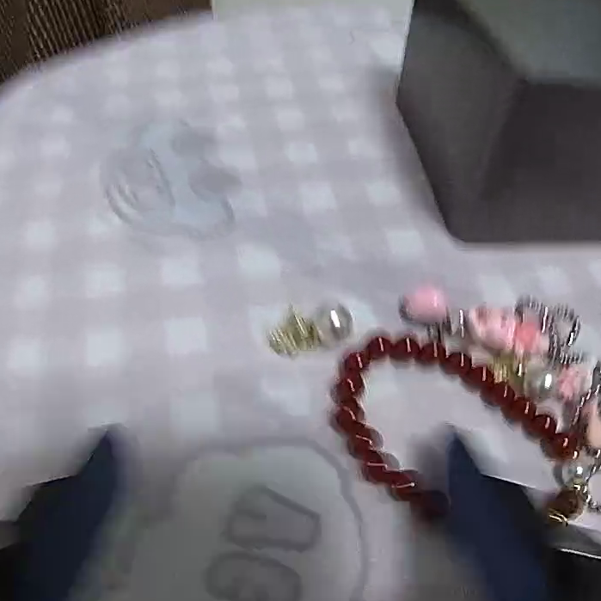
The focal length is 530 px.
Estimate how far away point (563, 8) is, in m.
0.156
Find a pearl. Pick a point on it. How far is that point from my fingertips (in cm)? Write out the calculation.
Where the fingertips would meet: at (280, 436), depth ~ 13.1 cm
Pearl: at (311, 330), depth ~ 14.8 cm
Ahead = object depth - fingertip depth = 14.8 - 13.1 = 1.7 cm
Right of the fingertips ~ 0.9 cm
Down from the fingertips ~ -2.6 cm
Distance = sqrt(ahead**2 + right**2 + down**2) = sqrt(1.7**2 + 0.9**2 + (-2.6)**2) = 3.2 cm
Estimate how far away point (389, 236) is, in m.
0.172
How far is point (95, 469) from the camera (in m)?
0.098
